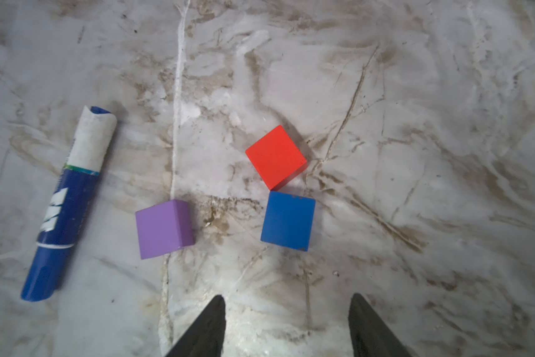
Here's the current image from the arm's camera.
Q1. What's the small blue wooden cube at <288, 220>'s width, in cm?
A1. around 2.9 centimeters

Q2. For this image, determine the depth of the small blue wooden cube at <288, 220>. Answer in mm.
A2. around 128 millimeters

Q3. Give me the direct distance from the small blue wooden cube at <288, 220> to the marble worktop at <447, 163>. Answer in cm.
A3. around 11.1 centimeters

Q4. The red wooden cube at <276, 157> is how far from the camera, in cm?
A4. around 13.6 centimeters

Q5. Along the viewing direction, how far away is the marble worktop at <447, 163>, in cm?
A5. around 13.8 centimeters

